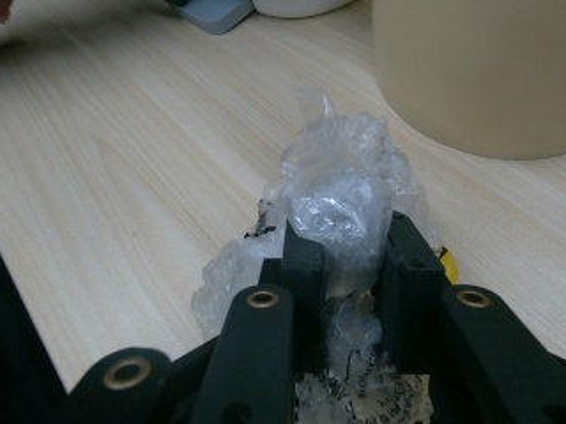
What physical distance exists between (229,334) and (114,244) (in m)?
0.142

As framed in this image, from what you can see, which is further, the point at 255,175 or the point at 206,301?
the point at 255,175

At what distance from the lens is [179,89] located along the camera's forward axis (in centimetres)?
23.6

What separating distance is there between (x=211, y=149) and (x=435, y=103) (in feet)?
0.378

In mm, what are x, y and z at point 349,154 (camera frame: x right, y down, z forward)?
(19, -16, 108)

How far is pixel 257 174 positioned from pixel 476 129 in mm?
106

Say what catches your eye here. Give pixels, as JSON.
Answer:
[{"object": "crumpled clear plastic wrapper", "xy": [338, 189]}]

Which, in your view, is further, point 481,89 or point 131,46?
point 131,46

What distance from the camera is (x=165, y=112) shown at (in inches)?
8.97

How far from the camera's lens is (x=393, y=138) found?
7.63 inches

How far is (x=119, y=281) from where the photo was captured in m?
0.174

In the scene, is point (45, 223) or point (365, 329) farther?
point (45, 223)

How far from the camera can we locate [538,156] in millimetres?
173

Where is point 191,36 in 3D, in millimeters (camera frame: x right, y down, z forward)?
(-61, -119, 263)

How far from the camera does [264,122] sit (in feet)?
0.696

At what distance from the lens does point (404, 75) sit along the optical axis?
179 millimetres

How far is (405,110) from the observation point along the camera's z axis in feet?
0.635

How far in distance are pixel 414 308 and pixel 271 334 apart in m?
0.031
